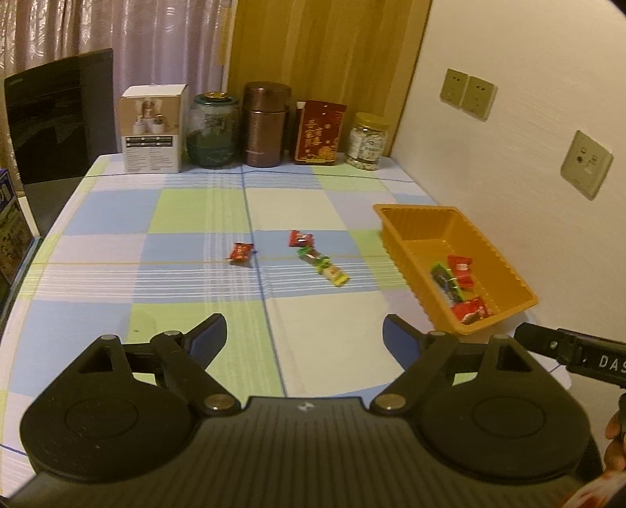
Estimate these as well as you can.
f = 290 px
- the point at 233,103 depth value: 565 millimeters
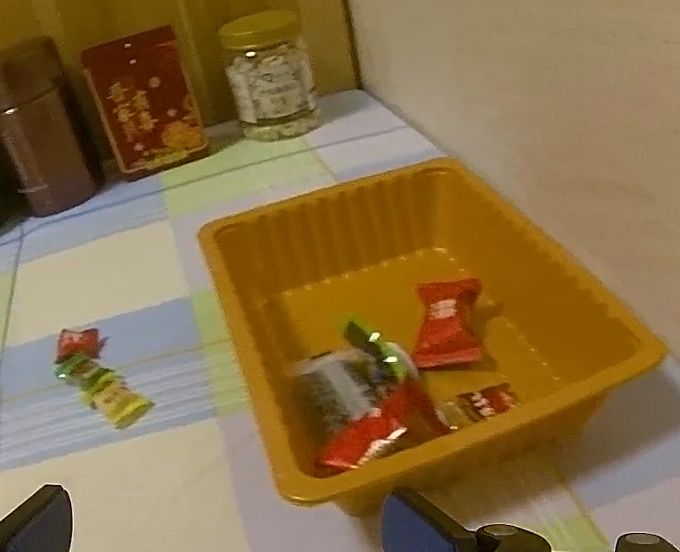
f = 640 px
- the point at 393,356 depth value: 378 millimeters
